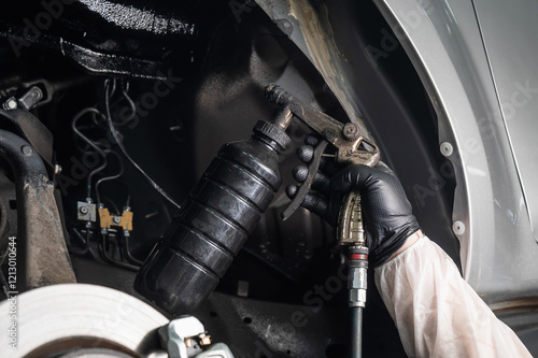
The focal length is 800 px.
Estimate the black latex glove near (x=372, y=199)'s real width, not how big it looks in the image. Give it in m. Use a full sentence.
The breadth of the black latex glove near (x=372, y=199) is about 0.09 m.
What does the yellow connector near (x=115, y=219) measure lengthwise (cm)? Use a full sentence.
At full length, the yellow connector near (x=115, y=219) measures close to 4 cm.
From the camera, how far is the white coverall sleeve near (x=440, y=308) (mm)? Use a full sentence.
The distance between the lens and the white coverall sleeve near (x=440, y=308) is 884 mm.
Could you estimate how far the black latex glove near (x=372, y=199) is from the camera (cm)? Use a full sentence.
The distance between the lens and the black latex glove near (x=372, y=199) is 90 cm.
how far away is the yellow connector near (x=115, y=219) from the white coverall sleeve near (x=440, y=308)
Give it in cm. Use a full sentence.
Between the white coverall sleeve near (x=440, y=308) and the yellow connector near (x=115, y=219), the distance is 40 cm.
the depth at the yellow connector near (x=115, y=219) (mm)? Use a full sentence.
Measured from the camera, the yellow connector near (x=115, y=219) is 983 mm away.
